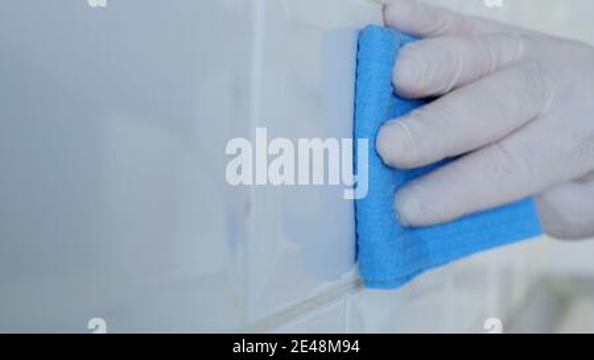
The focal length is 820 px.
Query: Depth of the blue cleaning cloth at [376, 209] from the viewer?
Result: 34.6 cm from the camera.
